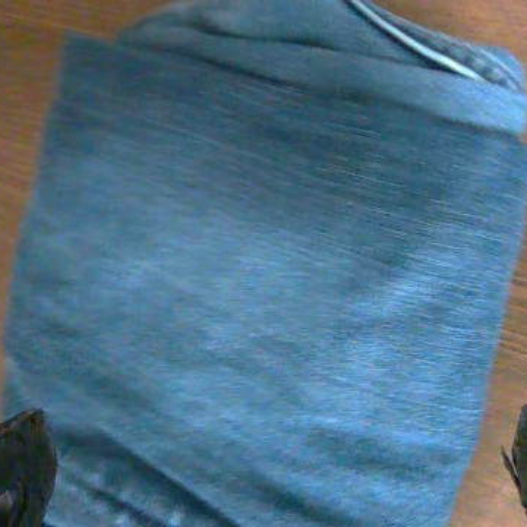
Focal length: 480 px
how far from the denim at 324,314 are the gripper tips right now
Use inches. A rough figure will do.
Approx. 3 inches.
